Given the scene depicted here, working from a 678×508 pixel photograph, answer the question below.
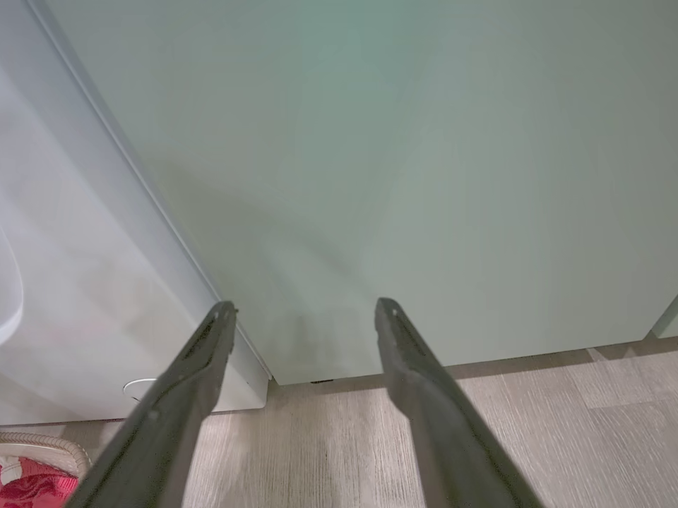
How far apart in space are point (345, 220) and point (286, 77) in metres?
0.10

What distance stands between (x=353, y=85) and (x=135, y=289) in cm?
23.1

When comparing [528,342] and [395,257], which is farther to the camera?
[528,342]

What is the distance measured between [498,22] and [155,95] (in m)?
0.17

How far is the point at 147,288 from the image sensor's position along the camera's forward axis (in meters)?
0.27

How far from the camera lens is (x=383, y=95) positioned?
186 millimetres

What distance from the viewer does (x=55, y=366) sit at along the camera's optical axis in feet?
1.16

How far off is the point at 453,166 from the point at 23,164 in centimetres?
26.4

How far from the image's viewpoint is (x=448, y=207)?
246mm

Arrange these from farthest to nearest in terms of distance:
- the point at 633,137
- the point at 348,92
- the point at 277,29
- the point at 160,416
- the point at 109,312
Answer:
the point at 109,312 → the point at 633,137 → the point at 348,92 → the point at 277,29 → the point at 160,416

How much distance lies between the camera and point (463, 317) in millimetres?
344

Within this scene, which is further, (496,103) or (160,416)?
(496,103)

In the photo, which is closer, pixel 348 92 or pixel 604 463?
pixel 348 92

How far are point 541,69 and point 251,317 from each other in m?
0.28

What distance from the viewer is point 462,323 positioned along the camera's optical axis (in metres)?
0.35

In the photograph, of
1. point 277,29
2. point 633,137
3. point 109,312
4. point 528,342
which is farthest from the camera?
point 528,342

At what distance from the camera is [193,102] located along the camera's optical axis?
176 millimetres

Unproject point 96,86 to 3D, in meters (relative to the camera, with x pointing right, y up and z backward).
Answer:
(-0.127, 0.089, -0.165)

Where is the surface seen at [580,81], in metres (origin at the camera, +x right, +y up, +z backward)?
(0.130, 0.093, -0.193)

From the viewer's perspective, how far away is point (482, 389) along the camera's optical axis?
19.00 inches

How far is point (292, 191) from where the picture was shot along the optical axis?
0.22 metres

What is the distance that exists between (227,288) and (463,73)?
0.23m

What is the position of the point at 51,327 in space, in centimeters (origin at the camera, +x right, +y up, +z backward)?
(-27.9, -7.2, -30.1)
